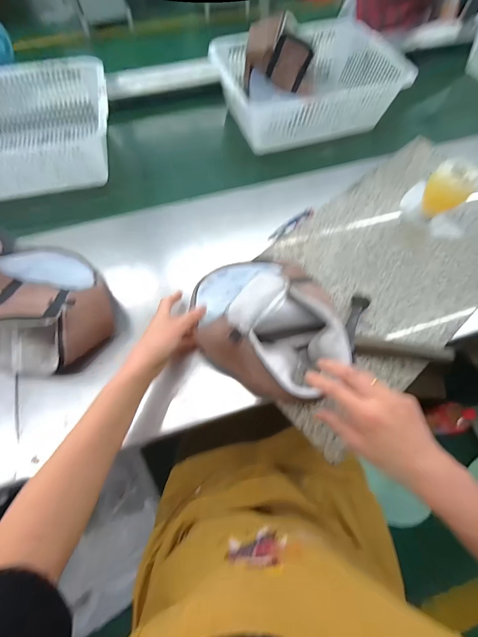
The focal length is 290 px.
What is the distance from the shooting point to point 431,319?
0.450m

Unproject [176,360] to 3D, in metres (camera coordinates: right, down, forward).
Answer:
(-0.100, 0.068, 0.470)

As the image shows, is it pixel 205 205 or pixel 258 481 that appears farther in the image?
pixel 205 205

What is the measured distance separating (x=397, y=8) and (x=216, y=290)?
4.389 feet

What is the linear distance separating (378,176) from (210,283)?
0.399 metres

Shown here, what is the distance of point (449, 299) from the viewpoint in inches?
17.99

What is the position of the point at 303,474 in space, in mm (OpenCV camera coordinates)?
(114, 275, 520)

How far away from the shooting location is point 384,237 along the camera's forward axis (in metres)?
0.511

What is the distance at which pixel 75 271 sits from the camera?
0.476 meters

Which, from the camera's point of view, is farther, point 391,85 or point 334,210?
point 391,85

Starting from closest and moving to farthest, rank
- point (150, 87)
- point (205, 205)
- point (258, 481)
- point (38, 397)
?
point (38, 397) < point (258, 481) < point (205, 205) < point (150, 87)

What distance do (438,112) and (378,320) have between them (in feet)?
2.972

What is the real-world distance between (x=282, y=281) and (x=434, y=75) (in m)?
1.036

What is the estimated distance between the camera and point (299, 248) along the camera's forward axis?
49.9 centimetres

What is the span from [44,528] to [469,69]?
135.6 cm

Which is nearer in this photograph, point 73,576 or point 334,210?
point 334,210

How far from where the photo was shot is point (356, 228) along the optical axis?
516 mm

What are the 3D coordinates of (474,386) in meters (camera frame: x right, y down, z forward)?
(0.874, 0.251, 1.092)

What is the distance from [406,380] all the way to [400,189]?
373 millimetres

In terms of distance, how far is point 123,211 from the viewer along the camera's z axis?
59.7 cm

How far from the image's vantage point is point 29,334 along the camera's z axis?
15.88 inches

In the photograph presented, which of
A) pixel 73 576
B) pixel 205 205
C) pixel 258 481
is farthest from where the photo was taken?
pixel 73 576

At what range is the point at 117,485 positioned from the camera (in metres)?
0.896
